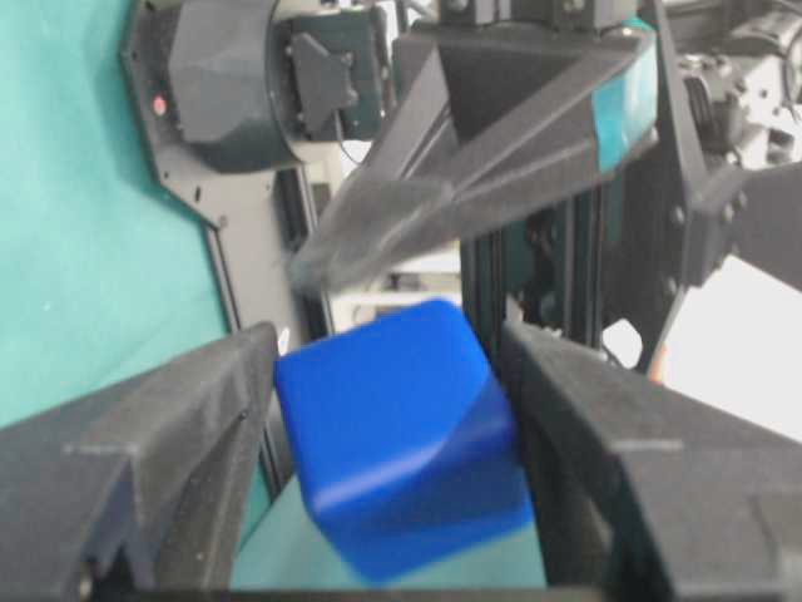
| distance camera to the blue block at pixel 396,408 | 5.6 in |
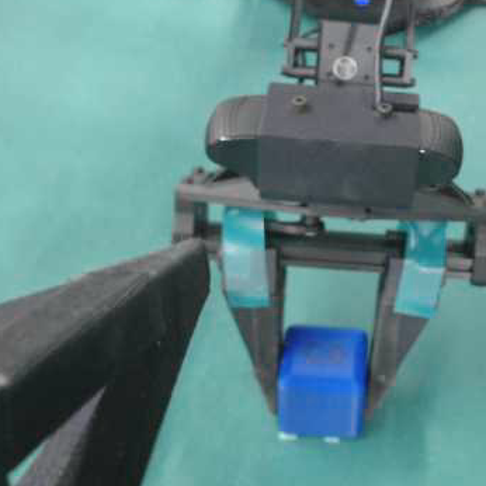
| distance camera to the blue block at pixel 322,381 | 15.5 in |
